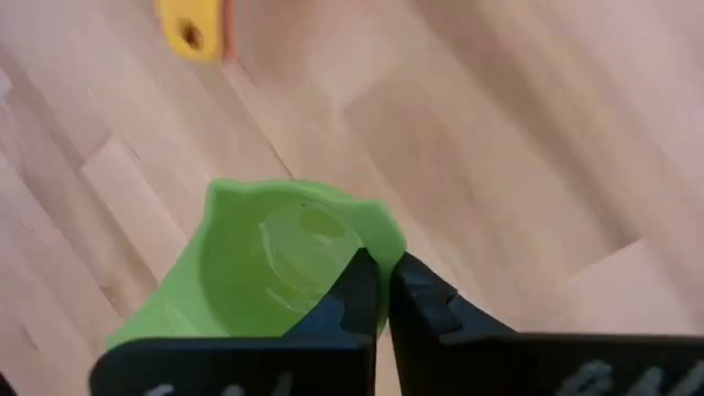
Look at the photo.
what is distance of the spot at <250, 298> to the camera
A: 84 mm B: 123 mm C: 57 mm
Answer:
B
What is the distance between the camera and the spot at <586, 69>?
A: 333 mm B: 618 mm C: 1144 mm D: 180 mm
Answer:
D
Is the spot at <664, 110> more remote from the camera than the spot at <195, 227>?
A: Yes B: No
Answer:
B
Would you say the spot at <95, 310> lies more than 200 mm from where the camera is?
A: No B: Yes
Answer:
B
Is the separation between the spot at <306, 163> and the camera under 120 mm?
A: Yes B: No
Answer:
B
